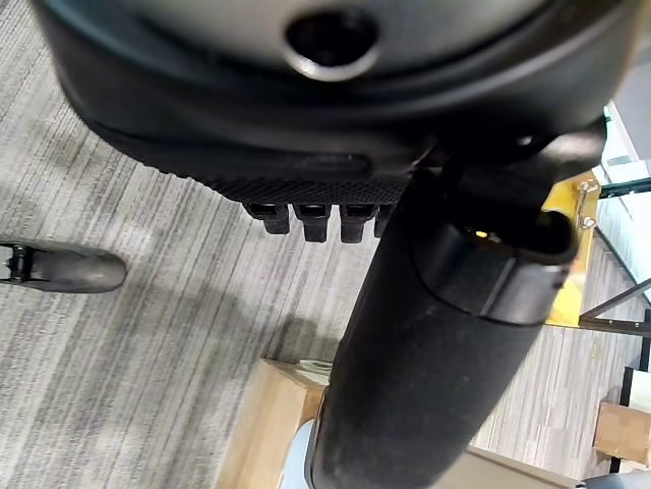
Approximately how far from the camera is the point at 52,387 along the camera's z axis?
42.8 centimetres

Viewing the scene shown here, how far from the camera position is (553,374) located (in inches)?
53.30

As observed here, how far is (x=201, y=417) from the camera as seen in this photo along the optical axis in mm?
530

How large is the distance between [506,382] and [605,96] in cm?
6.7

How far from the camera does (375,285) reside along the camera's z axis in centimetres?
8.4

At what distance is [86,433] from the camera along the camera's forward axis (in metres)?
0.449

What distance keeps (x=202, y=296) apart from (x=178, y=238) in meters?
0.106

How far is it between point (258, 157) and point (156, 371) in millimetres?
555

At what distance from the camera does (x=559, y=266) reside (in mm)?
64

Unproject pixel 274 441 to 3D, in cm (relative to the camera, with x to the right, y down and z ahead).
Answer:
(-10.7, 29.5, 49.4)

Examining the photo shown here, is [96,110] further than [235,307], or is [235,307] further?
[235,307]

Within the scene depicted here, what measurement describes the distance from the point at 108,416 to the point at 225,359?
17.9 cm

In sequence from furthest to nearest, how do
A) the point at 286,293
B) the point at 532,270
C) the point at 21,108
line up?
the point at 286,293, the point at 21,108, the point at 532,270

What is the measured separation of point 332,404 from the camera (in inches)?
4.11

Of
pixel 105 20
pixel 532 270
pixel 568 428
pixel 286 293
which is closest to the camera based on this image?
pixel 105 20

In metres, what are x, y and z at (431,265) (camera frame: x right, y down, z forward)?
(0.021, 0.002, 0.070)

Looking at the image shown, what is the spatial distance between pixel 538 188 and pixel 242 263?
54.8cm

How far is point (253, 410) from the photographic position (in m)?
0.564

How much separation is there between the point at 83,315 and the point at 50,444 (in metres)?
0.184

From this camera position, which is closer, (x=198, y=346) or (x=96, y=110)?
(x=96, y=110)

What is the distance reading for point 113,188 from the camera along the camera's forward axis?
0.465 metres

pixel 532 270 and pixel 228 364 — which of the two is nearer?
pixel 532 270

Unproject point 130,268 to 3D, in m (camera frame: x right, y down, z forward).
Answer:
(-0.326, 0.016, 0.476)
